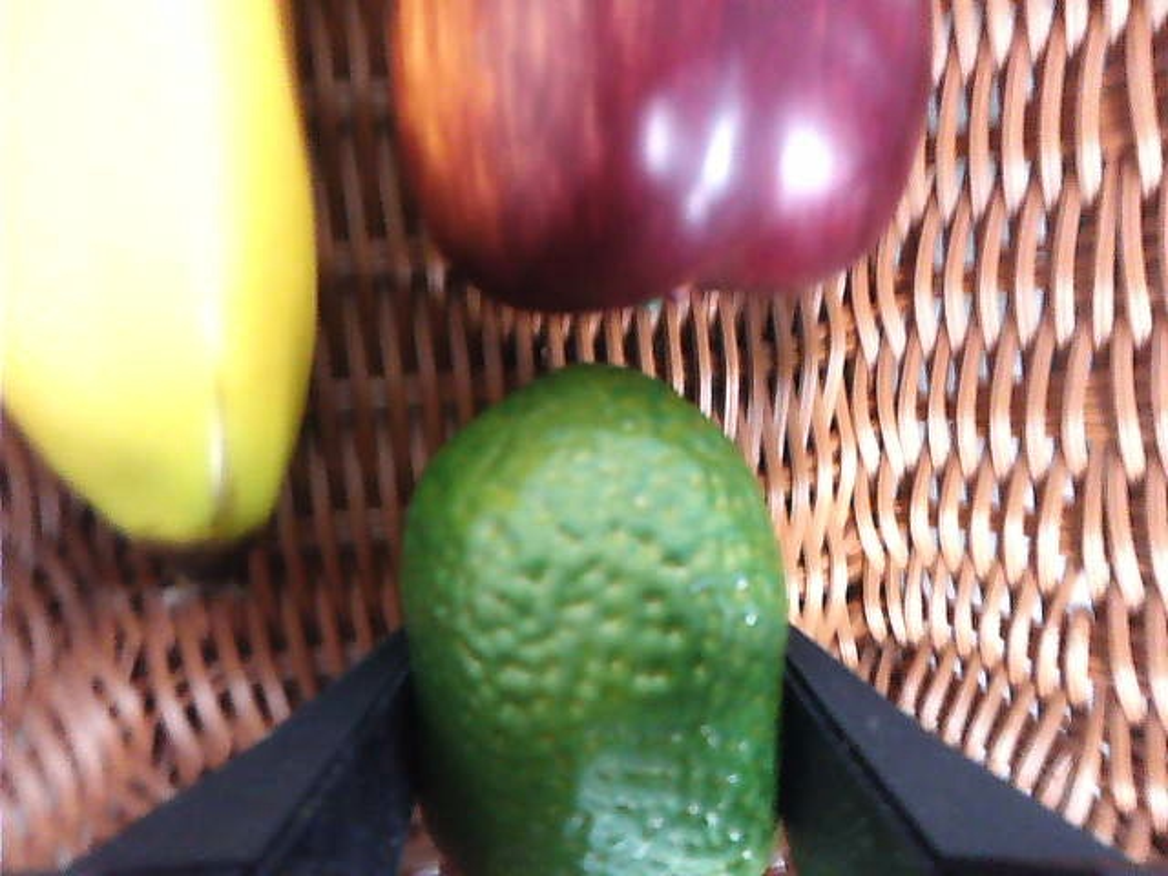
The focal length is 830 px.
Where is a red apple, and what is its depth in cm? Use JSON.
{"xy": [606, 154], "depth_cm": 8.9}
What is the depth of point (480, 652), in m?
0.088
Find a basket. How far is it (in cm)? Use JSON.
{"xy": [946, 418], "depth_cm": 14.6}
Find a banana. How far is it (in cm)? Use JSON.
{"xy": [159, 256], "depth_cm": 9.4}
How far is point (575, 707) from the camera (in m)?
0.085
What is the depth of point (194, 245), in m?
0.095
